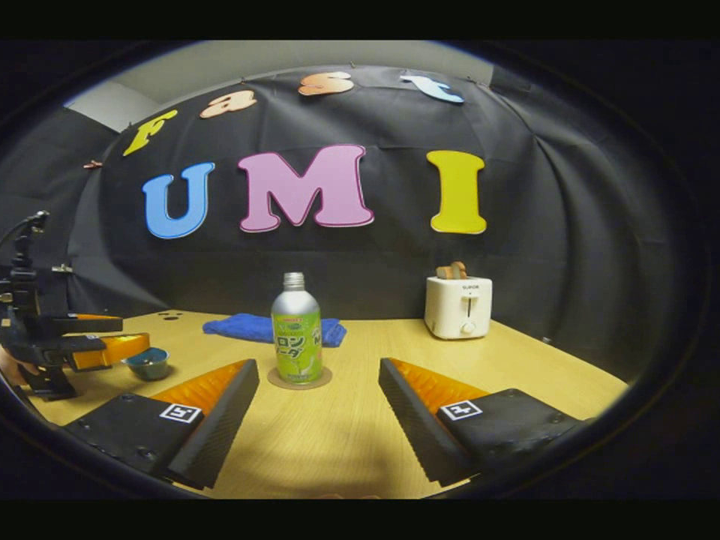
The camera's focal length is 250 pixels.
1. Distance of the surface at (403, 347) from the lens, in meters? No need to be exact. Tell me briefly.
0.45 metres.
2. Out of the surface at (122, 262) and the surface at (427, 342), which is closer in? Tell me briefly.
Closer: the surface at (427, 342)
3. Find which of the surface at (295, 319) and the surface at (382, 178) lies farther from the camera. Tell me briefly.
It would be the surface at (382, 178).
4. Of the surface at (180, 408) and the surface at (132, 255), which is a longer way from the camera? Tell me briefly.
That would be the surface at (132, 255).
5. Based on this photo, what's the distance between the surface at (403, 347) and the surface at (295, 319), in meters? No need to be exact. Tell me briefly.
About 0.26 metres apart.
